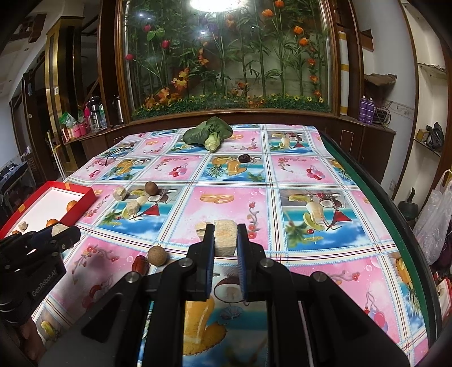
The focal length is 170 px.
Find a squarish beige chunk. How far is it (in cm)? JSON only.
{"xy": [225, 238], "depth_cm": 10.6}
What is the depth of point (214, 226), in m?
0.115
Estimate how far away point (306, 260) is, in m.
0.165
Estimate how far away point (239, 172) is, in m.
0.345
